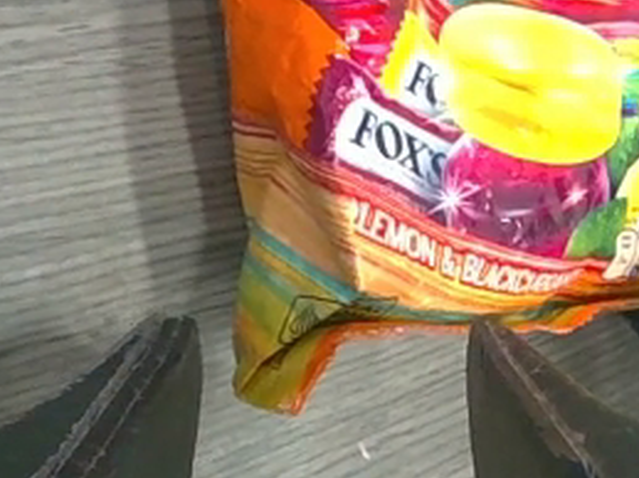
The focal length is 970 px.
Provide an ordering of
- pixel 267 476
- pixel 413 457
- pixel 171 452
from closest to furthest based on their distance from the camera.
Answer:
pixel 171 452
pixel 267 476
pixel 413 457

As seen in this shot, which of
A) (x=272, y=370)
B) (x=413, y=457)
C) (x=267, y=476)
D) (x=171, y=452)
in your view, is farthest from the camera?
(x=413, y=457)

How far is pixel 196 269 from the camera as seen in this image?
175 millimetres

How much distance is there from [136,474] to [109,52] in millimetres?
86

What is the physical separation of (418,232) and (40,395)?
0.07 metres

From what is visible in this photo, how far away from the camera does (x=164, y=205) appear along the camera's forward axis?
0.565 feet

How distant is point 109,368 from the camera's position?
0.12 m

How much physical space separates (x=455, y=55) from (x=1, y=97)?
77mm

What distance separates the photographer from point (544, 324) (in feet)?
0.61

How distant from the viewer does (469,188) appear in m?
0.17

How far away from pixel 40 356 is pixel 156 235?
29 mm

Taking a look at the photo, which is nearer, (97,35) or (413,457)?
(97,35)

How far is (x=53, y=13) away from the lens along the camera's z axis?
163 millimetres

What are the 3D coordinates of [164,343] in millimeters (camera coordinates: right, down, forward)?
(-21, 14, 134)

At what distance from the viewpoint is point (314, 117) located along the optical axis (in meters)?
0.15

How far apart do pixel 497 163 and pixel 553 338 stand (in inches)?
2.88

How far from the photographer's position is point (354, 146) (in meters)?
0.15

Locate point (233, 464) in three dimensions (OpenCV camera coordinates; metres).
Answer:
(-0.015, 0.041, 0.176)

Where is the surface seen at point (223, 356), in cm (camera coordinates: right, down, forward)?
(-1.7, 2.1, 17.7)

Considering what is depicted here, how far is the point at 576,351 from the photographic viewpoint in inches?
9.30

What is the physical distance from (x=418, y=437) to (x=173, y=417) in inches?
3.39

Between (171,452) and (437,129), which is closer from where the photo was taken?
(171,452)

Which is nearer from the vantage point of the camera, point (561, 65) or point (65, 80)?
point (65, 80)
